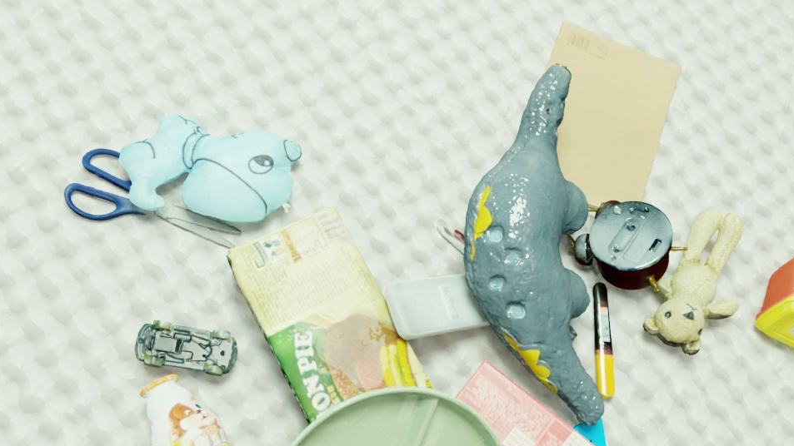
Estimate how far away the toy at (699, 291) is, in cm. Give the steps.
Edge pixels: (740, 218), (659, 339)
Actual span ≈ 15.2 cm
Span in the image = √((740 − 659)² + (339 − 218)²) = 146 px
Focal length ≈ 760 px
Distance = focal length × actual span / span in the image = 760 × 15.2 / 146 = 79.1 cm
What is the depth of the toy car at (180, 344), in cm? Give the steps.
Edge pixels: (135, 340), (237, 357)
Actual span ≈ 9.5 cm
Span in the image = √((237 − 135)² + (357 − 340)²) = 103 px
Distance = focal length × actual span / span in the image = 760 × 9.5 / 103 = 70.1 cm
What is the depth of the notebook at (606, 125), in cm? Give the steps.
Edge pixels: (637, 49), (590, 204)
Actual span ≈ 18.2 cm
Span in the image = √((637 − 590)² + (204 − 49)²) = 162 px
Distance = focal length × actual span / span in the image = 760 × 18.2 / 162 = 85.4 cm
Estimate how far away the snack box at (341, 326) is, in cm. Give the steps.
Edge pixels: (279, 229), (364, 392)
Actual span ≈ 17.4 cm
Span in the image = √((364 − 279)² + (392 − 229)²) = 184 px
Distance = focal length × actual span / span in the image = 760 × 17.4 / 184 = 71.9 cm
